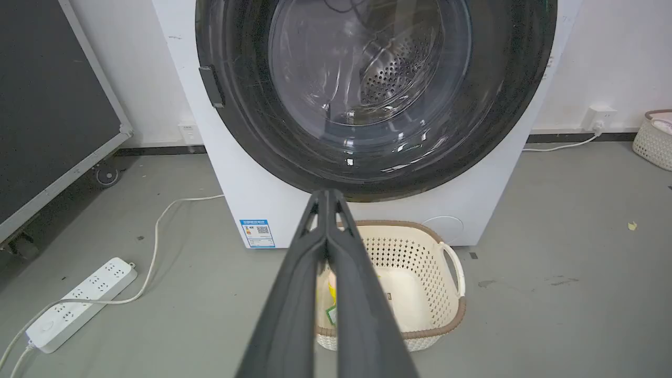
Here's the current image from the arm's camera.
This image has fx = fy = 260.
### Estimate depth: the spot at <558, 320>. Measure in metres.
0.525

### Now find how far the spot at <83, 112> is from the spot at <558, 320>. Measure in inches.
58.4

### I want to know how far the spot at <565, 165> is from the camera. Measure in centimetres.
93.1

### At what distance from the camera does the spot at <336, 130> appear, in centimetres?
49.6

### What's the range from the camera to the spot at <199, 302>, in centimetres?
61.6

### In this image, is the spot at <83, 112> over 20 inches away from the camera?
yes

